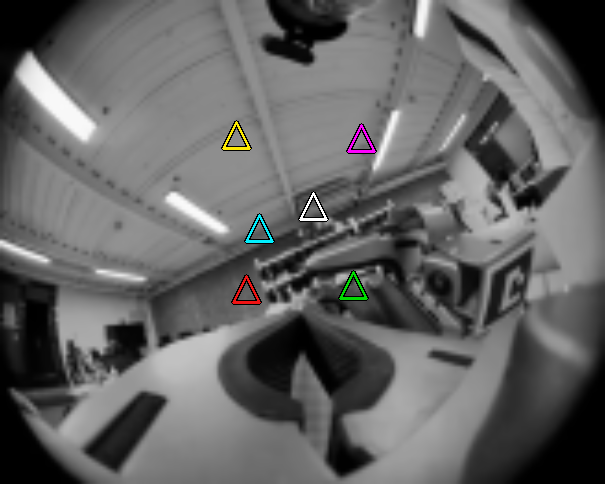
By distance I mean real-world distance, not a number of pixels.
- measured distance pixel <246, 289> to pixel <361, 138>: 3.77 m
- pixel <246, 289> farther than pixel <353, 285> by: 0.80 m
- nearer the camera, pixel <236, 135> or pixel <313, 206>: Pixel <236, 135>
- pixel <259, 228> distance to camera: 3.37 m
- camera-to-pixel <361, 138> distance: 2.01 m
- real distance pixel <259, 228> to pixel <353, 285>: 2.41 m
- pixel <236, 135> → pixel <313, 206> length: 1.91 m
